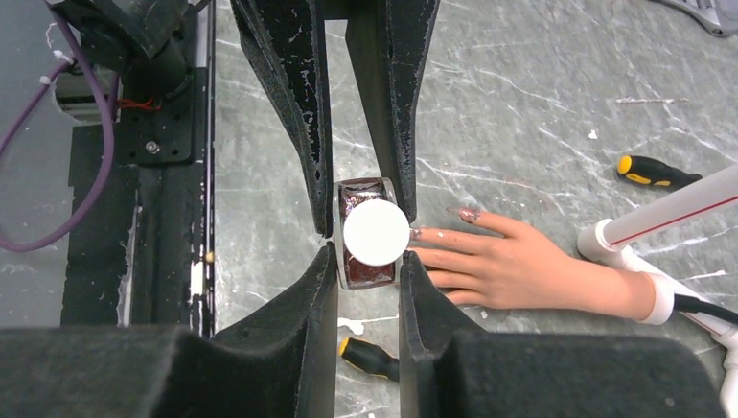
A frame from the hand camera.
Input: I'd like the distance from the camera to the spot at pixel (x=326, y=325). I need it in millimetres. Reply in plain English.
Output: The camera sees the spot at pixel (x=326, y=325) at a depth of 107 millimetres.
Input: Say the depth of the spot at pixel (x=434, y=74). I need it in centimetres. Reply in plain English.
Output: Seen from the camera, the spot at pixel (x=434, y=74) lies at a depth of 49.3 centimetres.
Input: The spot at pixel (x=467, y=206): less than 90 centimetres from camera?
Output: yes
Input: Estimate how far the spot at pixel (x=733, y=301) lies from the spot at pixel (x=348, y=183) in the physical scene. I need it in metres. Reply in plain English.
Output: A string stretched from the spot at pixel (x=348, y=183) to the spot at pixel (x=733, y=301) would measure 0.516 metres.
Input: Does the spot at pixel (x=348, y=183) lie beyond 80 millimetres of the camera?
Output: yes
